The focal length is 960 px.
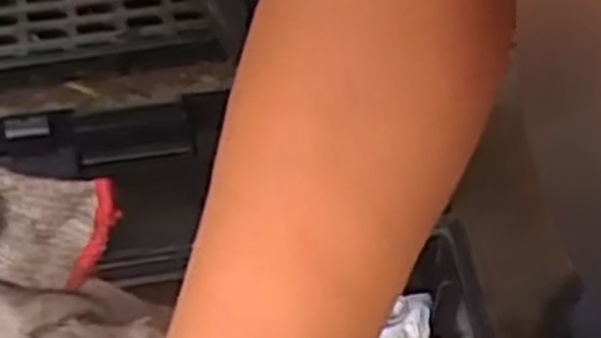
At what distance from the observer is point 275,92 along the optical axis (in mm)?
301

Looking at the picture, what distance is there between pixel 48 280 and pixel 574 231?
0.34 metres

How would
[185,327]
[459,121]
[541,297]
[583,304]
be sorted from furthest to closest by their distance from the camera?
[541,297] → [583,304] → [459,121] → [185,327]

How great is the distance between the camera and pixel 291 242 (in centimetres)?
28.4

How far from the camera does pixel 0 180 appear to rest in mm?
470

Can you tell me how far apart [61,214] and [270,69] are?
21.1 centimetres

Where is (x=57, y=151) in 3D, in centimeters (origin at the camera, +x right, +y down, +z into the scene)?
(-16.9, -1.2, 70.0)

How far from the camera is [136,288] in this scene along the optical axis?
549mm

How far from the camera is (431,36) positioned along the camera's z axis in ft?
0.99

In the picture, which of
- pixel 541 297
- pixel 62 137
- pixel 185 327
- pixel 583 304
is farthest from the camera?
pixel 62 137

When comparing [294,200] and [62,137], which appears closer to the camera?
[294,200]

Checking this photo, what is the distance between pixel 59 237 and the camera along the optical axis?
1.598ft

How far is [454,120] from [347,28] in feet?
0.16

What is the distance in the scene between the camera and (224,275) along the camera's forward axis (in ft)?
0.94

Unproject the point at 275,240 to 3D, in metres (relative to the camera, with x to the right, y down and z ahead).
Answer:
(-0.007, 0.021, 0.285)

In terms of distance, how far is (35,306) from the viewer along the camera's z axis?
0.48 m

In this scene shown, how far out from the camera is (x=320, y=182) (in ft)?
0.95

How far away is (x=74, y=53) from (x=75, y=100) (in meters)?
0.04

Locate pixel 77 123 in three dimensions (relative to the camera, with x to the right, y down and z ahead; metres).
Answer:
(-0.153, -0.031, 0.690)

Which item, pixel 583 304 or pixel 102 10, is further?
pixel 102 10

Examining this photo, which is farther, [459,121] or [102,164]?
[102,164]
